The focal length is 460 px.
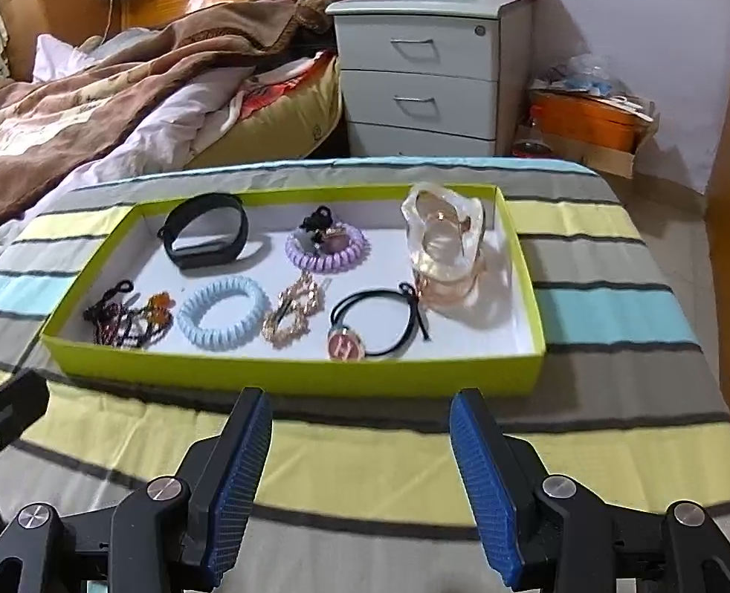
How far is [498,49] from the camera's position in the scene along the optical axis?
2.701 feet

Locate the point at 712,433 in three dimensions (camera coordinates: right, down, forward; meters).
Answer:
(0.178, 0.071, 0.176)

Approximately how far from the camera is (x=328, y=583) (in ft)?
0.51

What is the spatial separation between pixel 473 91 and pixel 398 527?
0.93 meters

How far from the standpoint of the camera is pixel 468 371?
0.650ft

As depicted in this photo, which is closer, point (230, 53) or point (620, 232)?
point (620, 232)

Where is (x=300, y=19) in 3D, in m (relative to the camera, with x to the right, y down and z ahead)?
(-0.160, -0.696, 0.994)

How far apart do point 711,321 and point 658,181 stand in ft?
1.77

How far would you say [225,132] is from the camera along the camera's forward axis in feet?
2.76

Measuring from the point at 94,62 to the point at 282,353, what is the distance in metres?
1.68

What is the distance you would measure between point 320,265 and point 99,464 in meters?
0.18

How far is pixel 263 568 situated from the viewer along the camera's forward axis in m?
0.16

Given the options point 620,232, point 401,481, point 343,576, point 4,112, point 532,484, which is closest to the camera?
point 532,484

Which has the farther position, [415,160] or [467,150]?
[467,150]

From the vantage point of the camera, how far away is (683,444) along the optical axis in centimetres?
17.6

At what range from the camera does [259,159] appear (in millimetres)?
926

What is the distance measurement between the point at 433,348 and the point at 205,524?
0.597 ft

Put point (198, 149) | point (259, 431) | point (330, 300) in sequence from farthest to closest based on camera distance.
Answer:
point (198, 149) > point (330, 300) > point (259, 431)

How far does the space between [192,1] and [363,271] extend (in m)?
1.87

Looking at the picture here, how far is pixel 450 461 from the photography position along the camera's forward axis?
0.19 meters

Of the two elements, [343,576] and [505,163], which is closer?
[343,576]

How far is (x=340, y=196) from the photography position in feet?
1.03

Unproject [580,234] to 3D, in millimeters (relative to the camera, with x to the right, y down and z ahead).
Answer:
(156, -44, 304)
